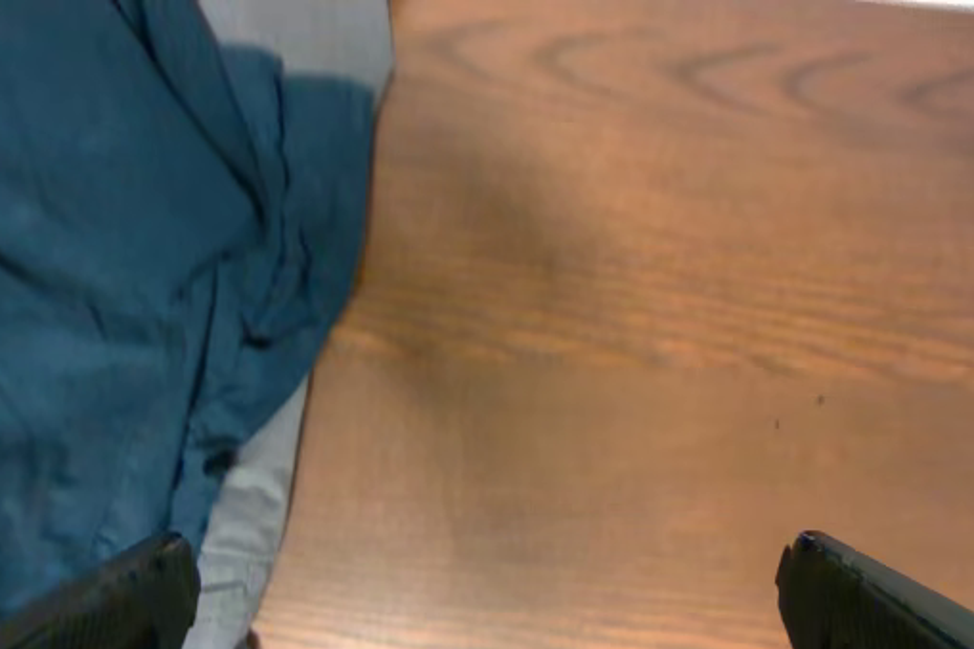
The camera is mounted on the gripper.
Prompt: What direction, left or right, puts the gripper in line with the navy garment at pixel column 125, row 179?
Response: Left.

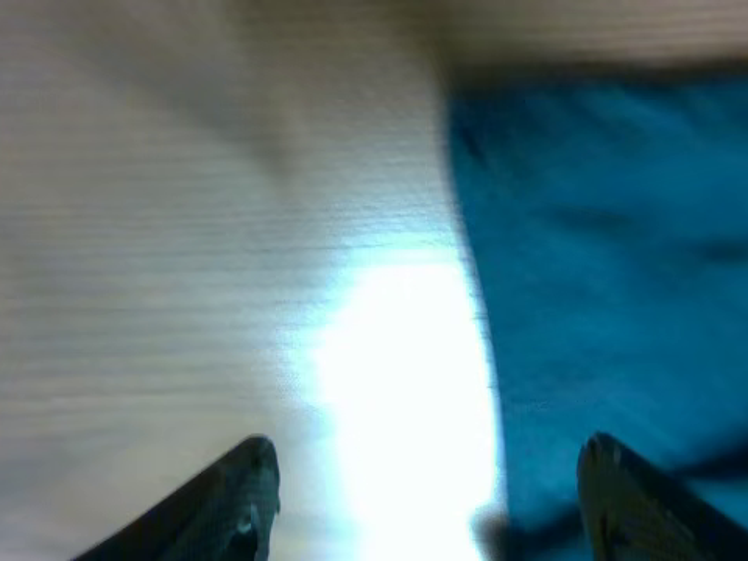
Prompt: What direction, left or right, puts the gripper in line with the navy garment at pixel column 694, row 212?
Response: Right.

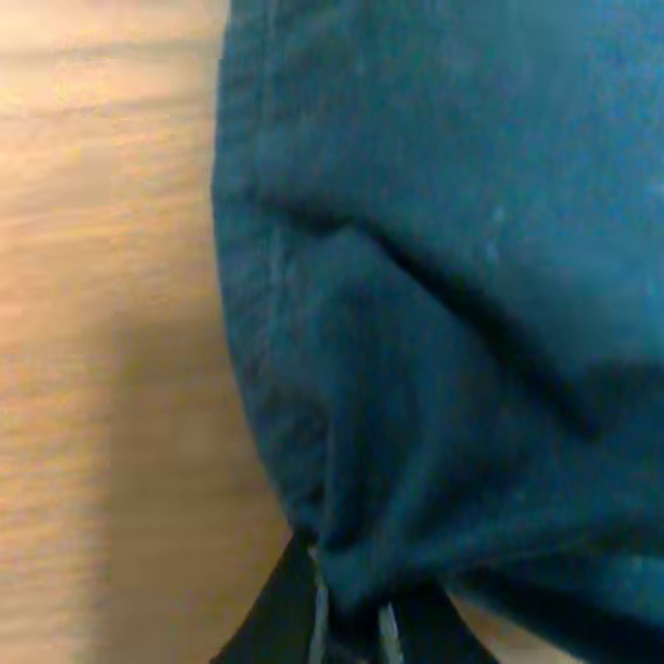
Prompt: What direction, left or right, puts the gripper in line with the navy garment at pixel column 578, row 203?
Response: Right.

